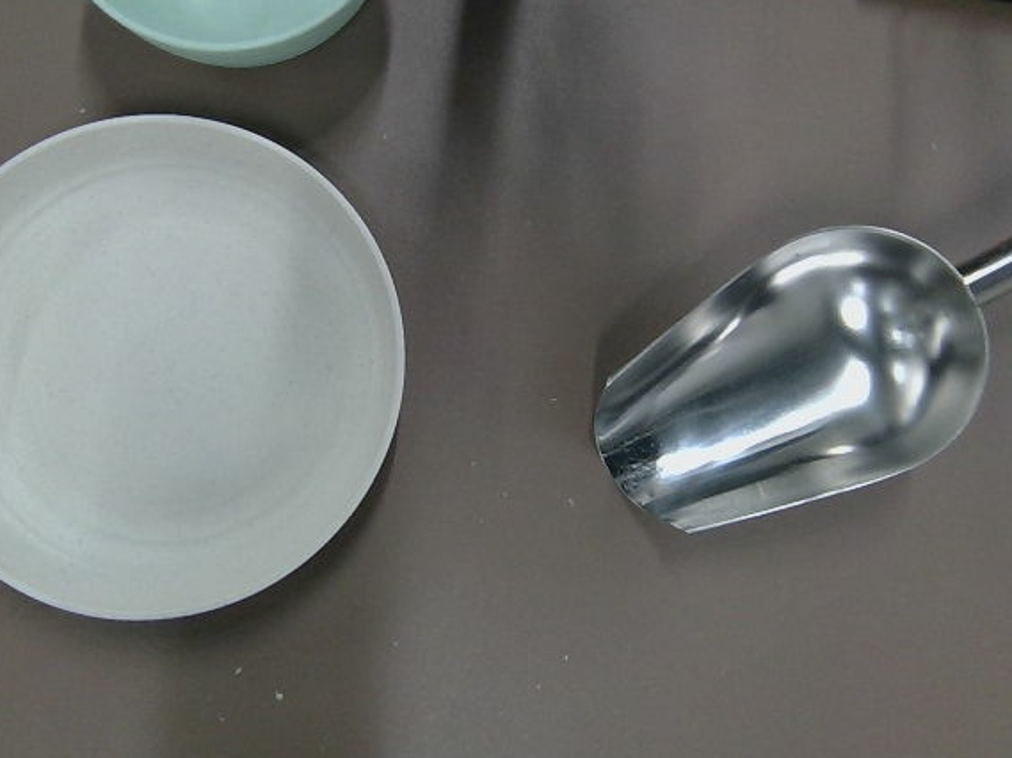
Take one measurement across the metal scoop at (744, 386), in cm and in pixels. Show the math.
True size ≈ 15.1 cm
Edge pixels: (595, 431), (980, 316)
Size in pixels = √((980 - 595)² + (431 - 316)²) = 402 px
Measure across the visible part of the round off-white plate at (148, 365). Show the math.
True size ≈ 20.1 cm
Edge pixels: (149, 116), (149, 618)
Size in pixels = 618 - 116 = 502 px
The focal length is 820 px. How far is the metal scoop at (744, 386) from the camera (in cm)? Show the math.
Distance from the camera = focal length × true size / size in pixels = 820 × 15.1 / 402 = 30.8 cm
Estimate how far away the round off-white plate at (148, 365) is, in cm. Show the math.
Distance from the camera = focal length × true size / size in pixels = 820 × 20.1 / 502 = 32.8 cm
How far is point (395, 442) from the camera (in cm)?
34.7
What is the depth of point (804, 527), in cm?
34.5
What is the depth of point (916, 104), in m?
0.365
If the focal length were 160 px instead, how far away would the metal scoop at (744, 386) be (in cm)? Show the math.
Distance from the camera = focal length × true size / size in pixels = 160 × 15.1 / 402 = 6.0 cm
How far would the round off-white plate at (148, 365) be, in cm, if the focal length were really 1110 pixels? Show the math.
Distance from the camera = focal length × true size / size in pixels = 1110 × 20.1 / 502 = 44.4 cm
